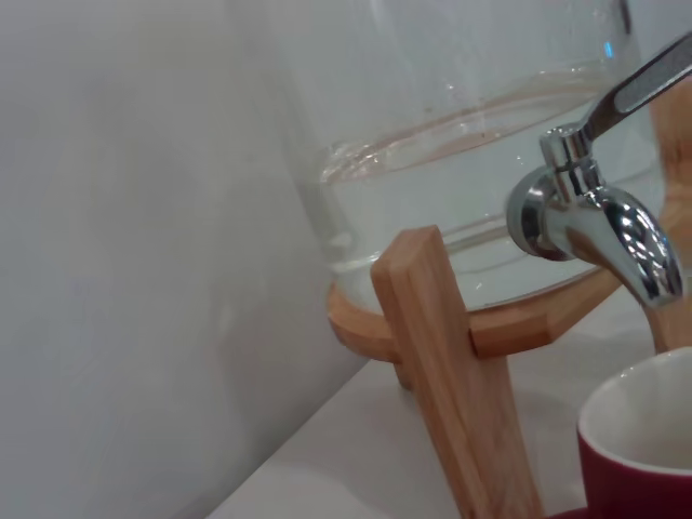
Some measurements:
The camera sees the point at column 567, row 431 at a depth of 323 millimetres.
From where the picture was taken, the point at column 265, row 238 is about 408 millimetres away.
The nearer to the camera, of the point at column 557, row 115 and the point at column 170, row 422, is the point at column 557, row 115.
A string stretched from the point at column 265, row 238 to the point at column 283, row 154 would measure 57 millimetres.
The z-distance from the camera to the point at column 283, row 154 is 421 millimetres.
For the point at column 383, row 343 versus the point at column 224, row 490, the deeper object is the point at column 224, row 490.
